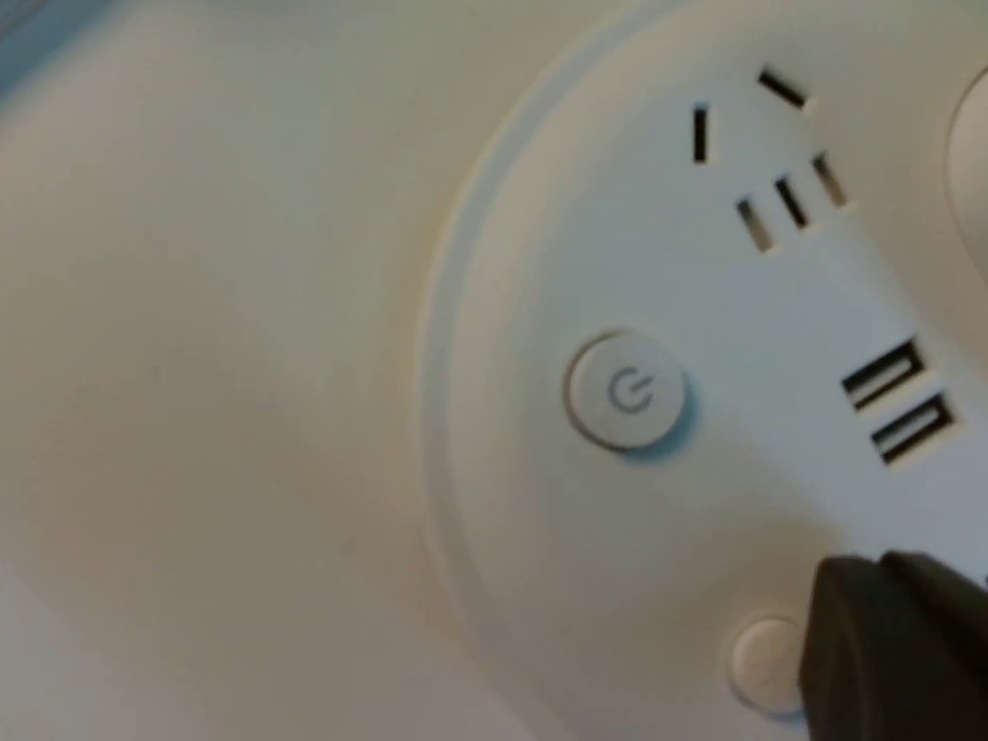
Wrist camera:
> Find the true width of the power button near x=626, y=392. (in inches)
0.6 inches
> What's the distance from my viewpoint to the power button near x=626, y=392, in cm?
11.6 centimetres
